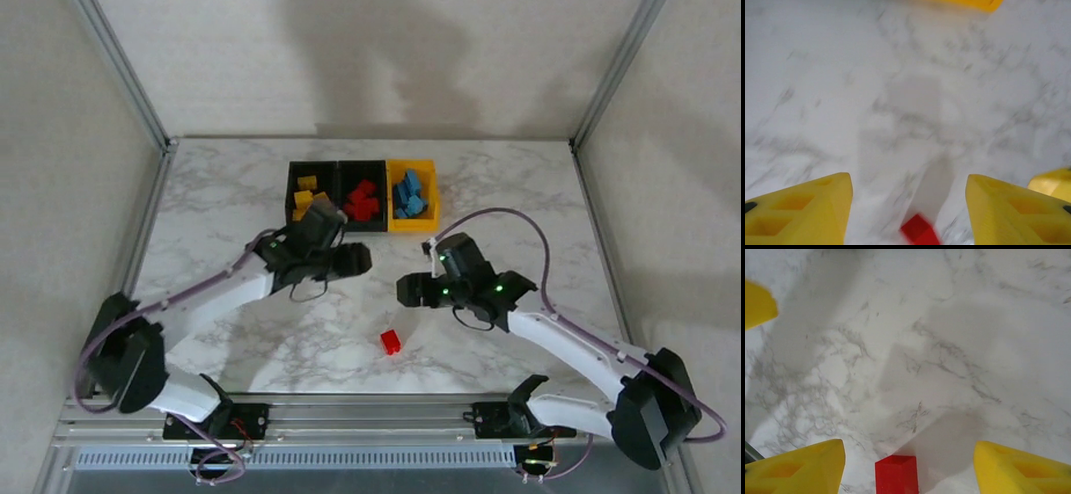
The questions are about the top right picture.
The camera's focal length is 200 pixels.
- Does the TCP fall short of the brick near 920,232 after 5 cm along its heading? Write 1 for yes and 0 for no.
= 1
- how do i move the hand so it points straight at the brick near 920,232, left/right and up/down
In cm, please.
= 1.3 to the right, 14.6 down
